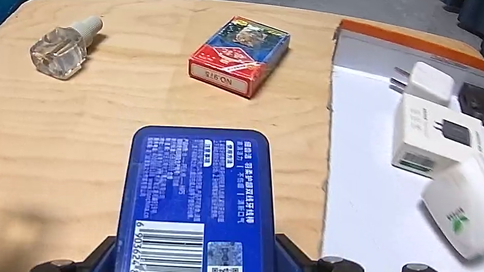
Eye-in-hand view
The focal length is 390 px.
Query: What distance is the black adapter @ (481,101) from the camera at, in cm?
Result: ~27.3 cm
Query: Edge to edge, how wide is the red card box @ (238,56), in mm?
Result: ~62 mm
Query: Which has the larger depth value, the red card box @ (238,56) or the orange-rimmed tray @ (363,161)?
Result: The red card box
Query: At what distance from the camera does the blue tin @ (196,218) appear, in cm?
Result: ~12.4 cm
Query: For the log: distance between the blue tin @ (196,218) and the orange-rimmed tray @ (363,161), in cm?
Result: ~17.9 cm
